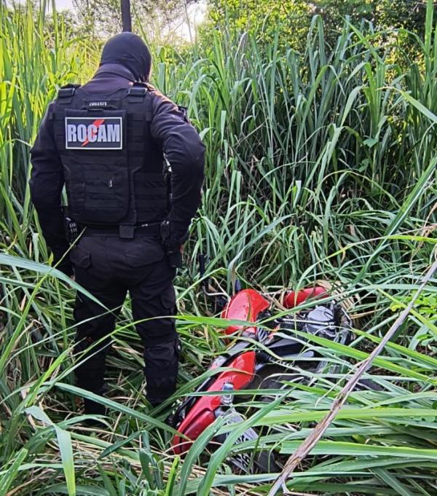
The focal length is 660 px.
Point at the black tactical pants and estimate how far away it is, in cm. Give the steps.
Pixel: (147, 308)
Edges: (115, 237), (153, 404)
Span in pixels = √((153 - 115)² + (404 - 237)²) = 171 px
Real span ≈ 80.0 cm
Distance = focal length · real span / span in pixels = 660 · 80.0 / 171 = 308.8 cm
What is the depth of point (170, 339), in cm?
310.4
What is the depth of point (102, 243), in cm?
307.7
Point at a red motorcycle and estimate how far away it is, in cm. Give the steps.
Pixel: (258, 362)
Edges: (180, 454), (323, 288)
Span in pixels = √((323 - 180)² + (454 - 288)²) = 219 px
Real span ≈ 93.4 cm
Distance = focal length · real span / span in pixels = 660 · 93.4 / 219 = 281.5 cm
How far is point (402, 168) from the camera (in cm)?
388.7
